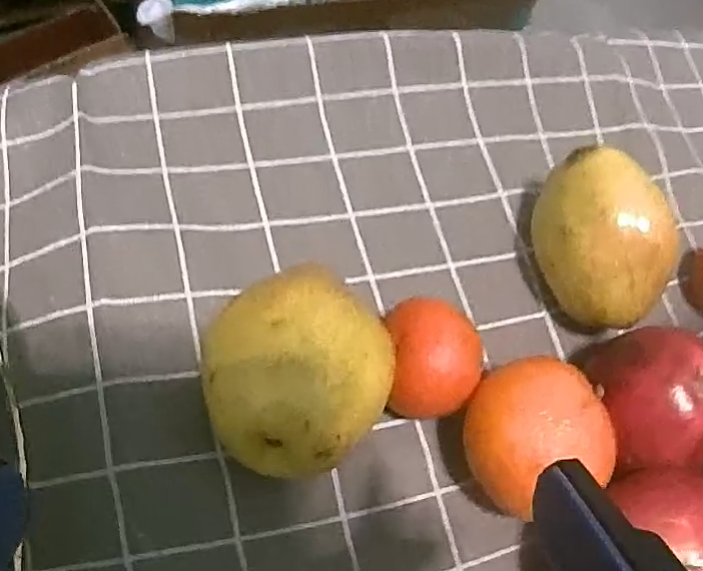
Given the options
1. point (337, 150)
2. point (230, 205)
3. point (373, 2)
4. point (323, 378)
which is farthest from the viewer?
point (373, 2)

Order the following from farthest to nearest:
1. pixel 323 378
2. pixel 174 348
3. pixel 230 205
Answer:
pixel 230 205 > pixel 174 348 > pixel 323 378

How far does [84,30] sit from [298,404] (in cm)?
61.9

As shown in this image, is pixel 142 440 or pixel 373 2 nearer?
pixel 142 440

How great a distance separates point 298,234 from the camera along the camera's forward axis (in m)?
0.272

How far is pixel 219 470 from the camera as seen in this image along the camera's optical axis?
0.210m

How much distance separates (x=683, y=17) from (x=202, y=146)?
1.268m

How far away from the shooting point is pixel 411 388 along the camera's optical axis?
0.721ft

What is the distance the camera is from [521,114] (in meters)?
0.326

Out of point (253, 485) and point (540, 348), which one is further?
point (540, 348)

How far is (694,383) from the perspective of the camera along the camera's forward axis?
0.217 m

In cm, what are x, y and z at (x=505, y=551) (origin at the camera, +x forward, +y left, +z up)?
(22.8, -6.5, -10.7)

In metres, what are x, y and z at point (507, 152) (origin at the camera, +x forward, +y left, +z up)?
(0.318, -0.085, 0.070)

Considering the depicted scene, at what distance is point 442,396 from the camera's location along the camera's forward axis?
0.721 ft

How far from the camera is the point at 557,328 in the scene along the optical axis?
285mm

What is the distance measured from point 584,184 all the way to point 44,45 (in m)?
0.621

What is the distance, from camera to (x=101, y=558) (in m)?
0.184

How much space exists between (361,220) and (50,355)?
14.9 cm

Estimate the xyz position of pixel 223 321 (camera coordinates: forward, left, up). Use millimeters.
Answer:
(195, 41, -11)

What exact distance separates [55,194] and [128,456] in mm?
120

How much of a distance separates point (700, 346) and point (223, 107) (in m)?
0.243

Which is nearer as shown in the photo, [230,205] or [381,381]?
[381,381]

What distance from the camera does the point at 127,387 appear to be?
0.699 ft
